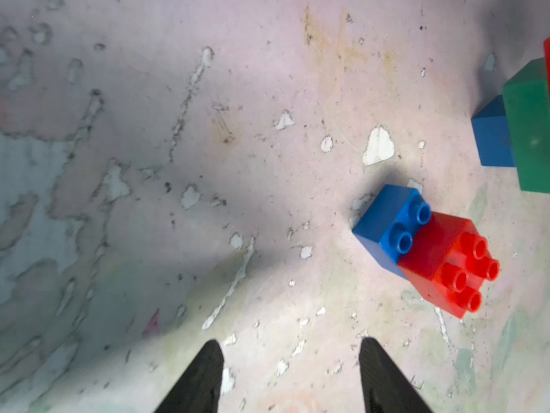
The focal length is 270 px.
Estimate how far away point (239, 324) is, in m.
0.116
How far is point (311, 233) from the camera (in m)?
0.126
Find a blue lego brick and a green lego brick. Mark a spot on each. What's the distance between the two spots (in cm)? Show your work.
Blue lego brick: pixel (399, 212), depth ≈ 12.2 cm
Green lego brick: pixel (548, 134), depth ≈ 13.3 cm
Offset in the image plane ≈ 8.7 cm
Depth offset = 13.3 − 12.2 = 1.1 cm
Distance = √(offset in the image plane² + depth offset²) = √(8.7² + 1.1²) = 8.8 cm
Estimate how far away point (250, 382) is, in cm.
12.2
